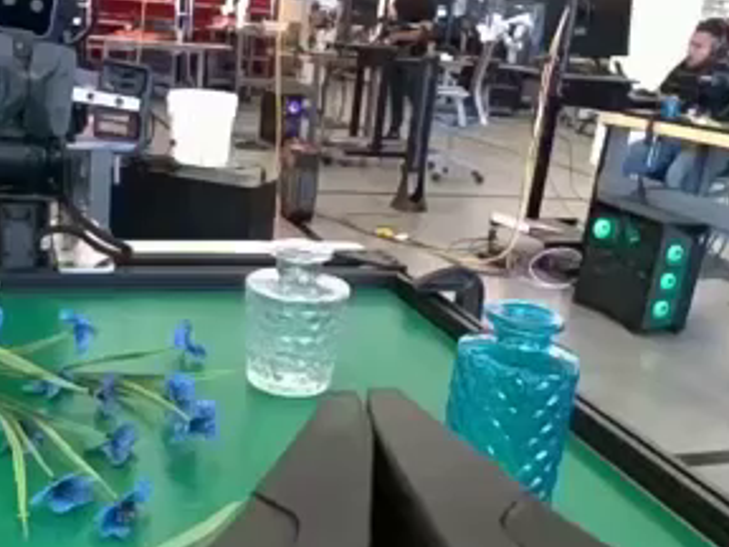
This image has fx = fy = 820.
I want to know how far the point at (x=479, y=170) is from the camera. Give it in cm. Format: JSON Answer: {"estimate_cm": 552.9}
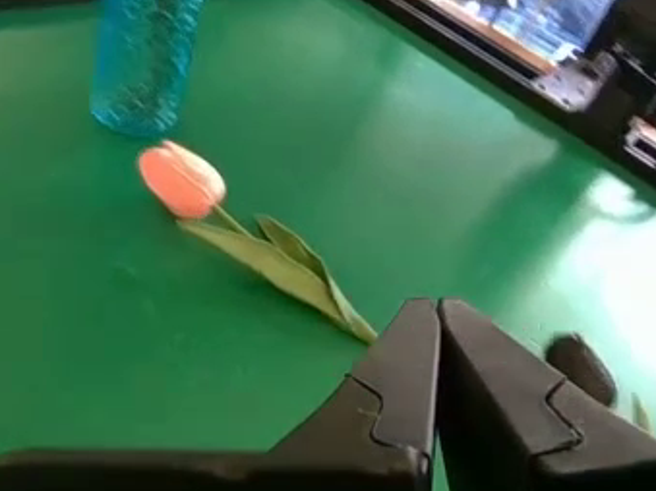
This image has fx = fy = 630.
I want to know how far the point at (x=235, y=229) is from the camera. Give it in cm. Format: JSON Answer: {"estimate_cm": 35.5}
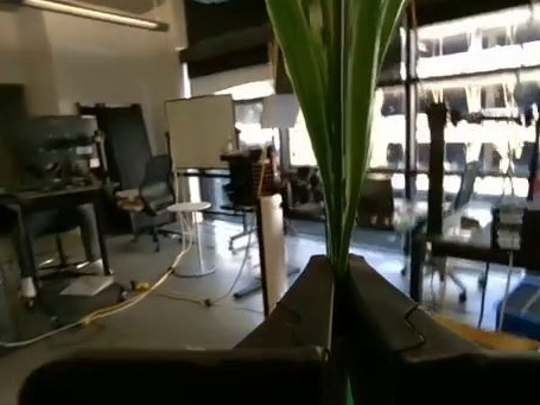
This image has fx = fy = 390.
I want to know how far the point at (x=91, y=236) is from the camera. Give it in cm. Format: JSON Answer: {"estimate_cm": 382.5}
